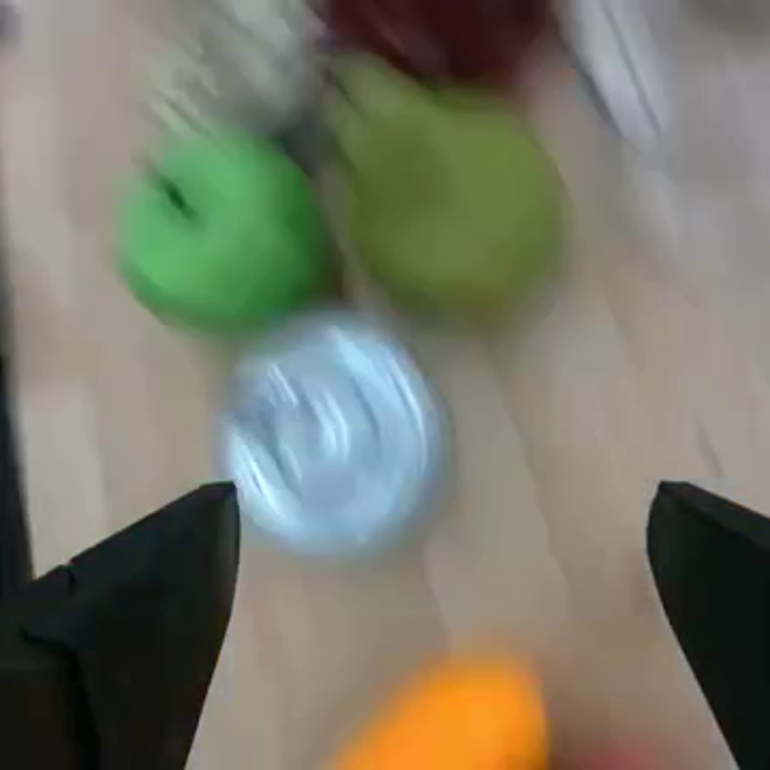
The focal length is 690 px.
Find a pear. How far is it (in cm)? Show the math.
Location: (448, 193)
Edge pixels: (450, 90), (450, 317)
Apparent span = 317 - 90 = 227 px
Real span ≈ 7.5 cm
Depth = focal length * real span / apparent span = 690 * 7.5 / 227 = 22.8 cm
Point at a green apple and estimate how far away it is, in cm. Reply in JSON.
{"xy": [221, 225], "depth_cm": 24.5}
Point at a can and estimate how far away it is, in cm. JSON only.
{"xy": [326, 437], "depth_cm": 25.1}
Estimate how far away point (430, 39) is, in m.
0.246
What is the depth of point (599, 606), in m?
0.244
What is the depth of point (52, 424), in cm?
34.4
